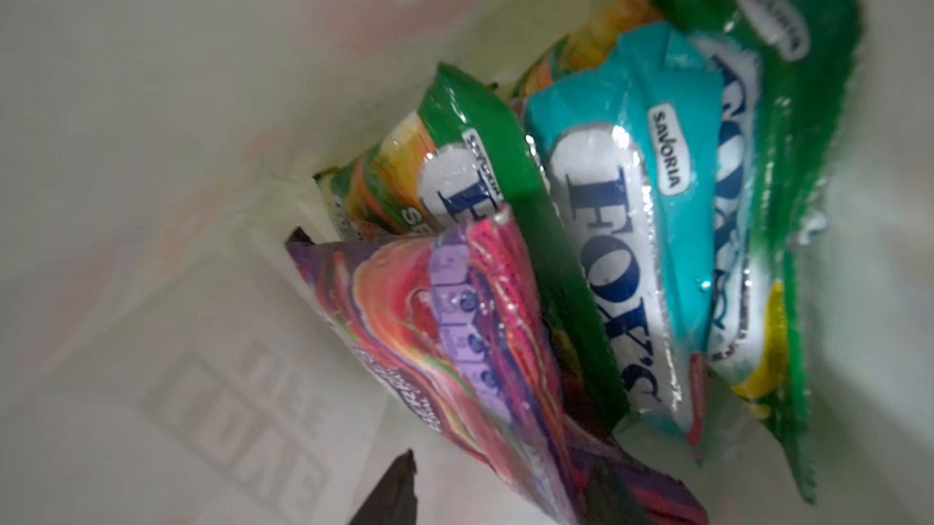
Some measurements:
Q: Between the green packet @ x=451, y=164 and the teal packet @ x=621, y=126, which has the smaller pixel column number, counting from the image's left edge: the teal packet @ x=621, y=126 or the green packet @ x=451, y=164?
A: the green packet
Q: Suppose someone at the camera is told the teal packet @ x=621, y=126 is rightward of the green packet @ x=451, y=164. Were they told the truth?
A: yes
